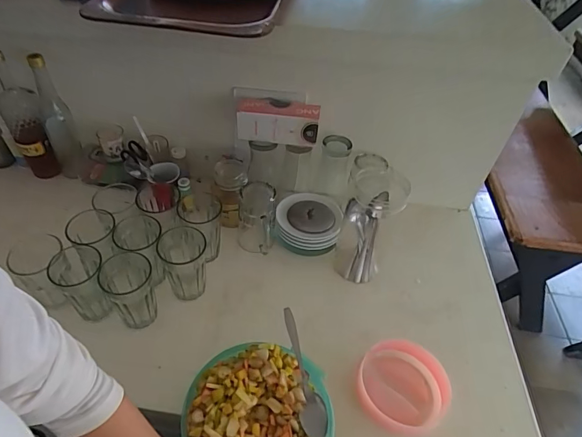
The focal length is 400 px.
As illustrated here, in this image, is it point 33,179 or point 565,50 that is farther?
point 33,179

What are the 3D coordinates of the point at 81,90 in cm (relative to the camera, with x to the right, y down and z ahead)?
(-41.9, -25.4, 75.8)

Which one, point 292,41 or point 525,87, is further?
point 525,87

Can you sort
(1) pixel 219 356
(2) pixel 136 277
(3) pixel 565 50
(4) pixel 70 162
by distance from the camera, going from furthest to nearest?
(4) pixel 70 162, (3) pixel 565 50, (2) pixel 136 277, (1) pixel 219 356

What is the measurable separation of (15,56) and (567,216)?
1.613 metres

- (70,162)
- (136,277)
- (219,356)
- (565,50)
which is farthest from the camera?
(70,162)

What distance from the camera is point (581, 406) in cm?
150.6

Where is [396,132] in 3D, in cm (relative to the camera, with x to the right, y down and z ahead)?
(21.3, -17.6, 83.2)

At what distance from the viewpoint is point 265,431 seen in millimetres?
522

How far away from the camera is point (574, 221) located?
1.382m

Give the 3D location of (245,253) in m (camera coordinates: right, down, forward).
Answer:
(-0.091, 0.070, 0.783)

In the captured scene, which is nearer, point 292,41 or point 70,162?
point 292,41

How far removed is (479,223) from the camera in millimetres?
2230

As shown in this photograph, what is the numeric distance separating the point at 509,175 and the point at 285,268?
3.812 feet

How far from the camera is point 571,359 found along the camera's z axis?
63.49 inches

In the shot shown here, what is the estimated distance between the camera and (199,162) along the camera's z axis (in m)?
0.874

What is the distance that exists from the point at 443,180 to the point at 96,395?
79.8 centimetres

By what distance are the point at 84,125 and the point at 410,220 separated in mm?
736

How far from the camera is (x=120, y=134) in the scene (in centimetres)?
80.2

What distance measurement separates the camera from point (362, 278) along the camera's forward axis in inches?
30.19

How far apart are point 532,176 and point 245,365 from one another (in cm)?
138.9

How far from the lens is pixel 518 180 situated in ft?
5.004

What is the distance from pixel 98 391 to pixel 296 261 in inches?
18.62
